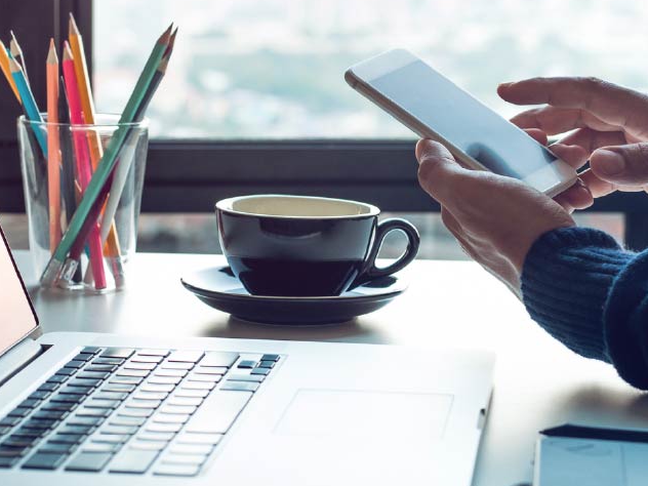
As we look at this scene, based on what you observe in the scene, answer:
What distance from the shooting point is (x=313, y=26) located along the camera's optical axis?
55.4 inches

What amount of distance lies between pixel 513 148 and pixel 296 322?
0.20 metres

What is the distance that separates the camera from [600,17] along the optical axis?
1.37m

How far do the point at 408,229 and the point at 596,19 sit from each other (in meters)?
0.63

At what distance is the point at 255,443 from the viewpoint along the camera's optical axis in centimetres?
53

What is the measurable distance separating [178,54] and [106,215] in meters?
0.54

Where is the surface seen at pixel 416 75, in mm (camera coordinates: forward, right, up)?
(850, 67, 120)

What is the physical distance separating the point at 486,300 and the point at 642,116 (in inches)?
7.3

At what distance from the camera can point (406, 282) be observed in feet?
2.88

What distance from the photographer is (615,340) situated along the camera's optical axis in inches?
24.1

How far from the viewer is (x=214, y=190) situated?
1423 mm

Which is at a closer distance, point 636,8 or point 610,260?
point 610,260

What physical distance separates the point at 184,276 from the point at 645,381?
1.26ft

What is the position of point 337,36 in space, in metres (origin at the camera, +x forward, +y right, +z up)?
(1.40, 0.02, 0.24)

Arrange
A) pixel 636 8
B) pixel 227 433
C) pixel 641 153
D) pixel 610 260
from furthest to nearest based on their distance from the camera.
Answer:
pixel 636 8, pixel 641 153, pixel 610 260, pixel 227 433

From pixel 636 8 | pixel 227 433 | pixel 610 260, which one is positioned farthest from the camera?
pixel 636 8

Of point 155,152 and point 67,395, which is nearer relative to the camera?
point 67,395

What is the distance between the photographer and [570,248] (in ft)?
2.17

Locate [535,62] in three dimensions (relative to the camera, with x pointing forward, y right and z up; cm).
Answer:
(139, 25, 21)

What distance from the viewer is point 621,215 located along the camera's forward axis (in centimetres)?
141

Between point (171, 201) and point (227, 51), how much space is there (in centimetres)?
19

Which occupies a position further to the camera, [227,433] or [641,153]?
[641,153]

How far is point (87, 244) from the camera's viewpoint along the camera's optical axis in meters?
0.93
